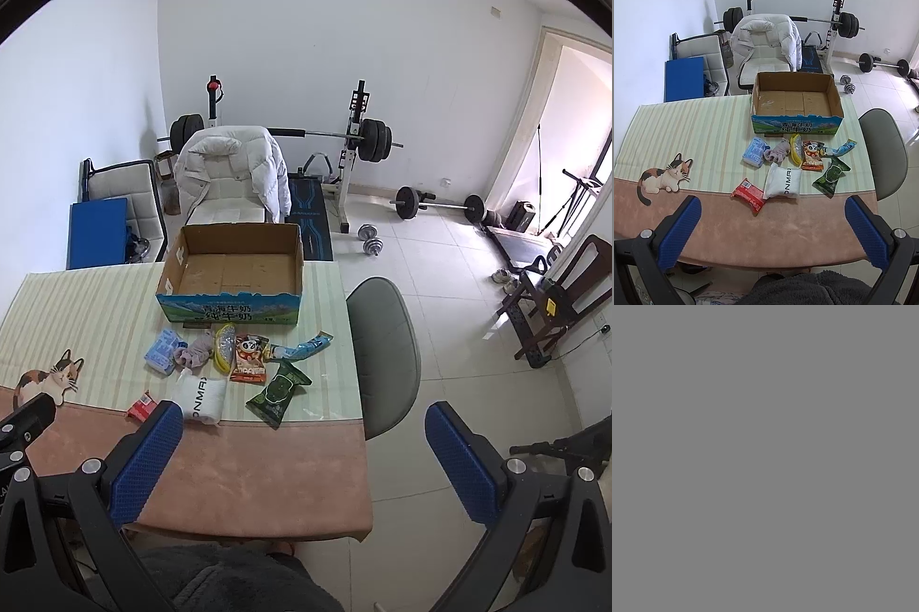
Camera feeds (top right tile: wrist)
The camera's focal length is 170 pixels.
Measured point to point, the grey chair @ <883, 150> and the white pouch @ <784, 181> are 411mm apart.
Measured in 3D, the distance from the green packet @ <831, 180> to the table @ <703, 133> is 540mm.
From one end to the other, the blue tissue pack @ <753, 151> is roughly 98mm.
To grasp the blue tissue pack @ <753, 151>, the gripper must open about 66mm.
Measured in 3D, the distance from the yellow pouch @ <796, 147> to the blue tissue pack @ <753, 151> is 154mm.
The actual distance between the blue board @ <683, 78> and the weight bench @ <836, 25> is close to 1709mm.
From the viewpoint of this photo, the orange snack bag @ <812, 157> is 611mm away.
